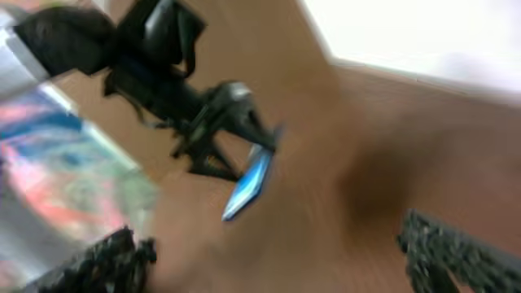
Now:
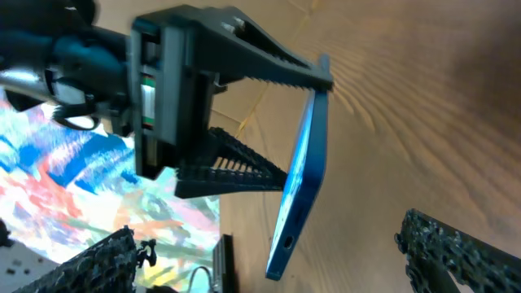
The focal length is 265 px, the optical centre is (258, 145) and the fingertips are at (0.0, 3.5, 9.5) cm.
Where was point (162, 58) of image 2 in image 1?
[214, 121]
